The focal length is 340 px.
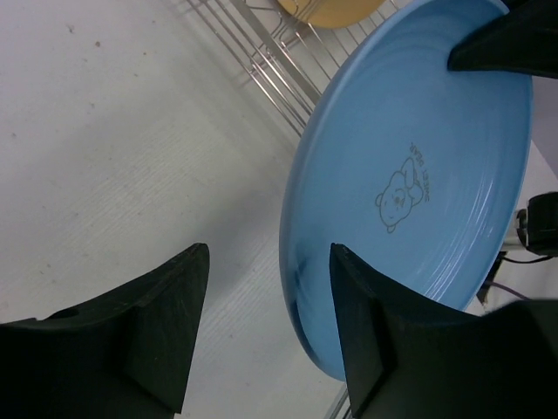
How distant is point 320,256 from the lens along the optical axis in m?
0.164

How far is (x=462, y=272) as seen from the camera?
0.761ft

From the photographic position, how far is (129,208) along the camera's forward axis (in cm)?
34.8

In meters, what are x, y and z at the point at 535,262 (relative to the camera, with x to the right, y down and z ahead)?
(0.507, 0.096, 0.671)

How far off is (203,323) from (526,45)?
0.350 meters

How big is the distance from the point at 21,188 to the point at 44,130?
2.34 inches

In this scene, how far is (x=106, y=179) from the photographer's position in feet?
1.121

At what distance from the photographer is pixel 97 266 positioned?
326mm

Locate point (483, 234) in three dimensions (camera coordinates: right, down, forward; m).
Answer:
(0.140, 0.014, 0.235)

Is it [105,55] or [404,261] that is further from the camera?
[105,55]

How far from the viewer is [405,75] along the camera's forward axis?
0.560ft

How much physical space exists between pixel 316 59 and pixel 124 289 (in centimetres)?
48.2

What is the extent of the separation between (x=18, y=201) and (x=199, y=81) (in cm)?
22.6

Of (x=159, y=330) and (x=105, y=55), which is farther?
(x=105, y=55)

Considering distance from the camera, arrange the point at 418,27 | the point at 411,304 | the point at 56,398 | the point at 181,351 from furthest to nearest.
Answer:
the point at 418,27 > the point at 181,351 > the point at 411,304 > the point at 56,398

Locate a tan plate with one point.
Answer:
[336, 10]

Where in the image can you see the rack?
(261, 52)

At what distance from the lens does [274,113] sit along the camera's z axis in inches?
17.67

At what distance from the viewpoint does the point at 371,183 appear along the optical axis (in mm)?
181
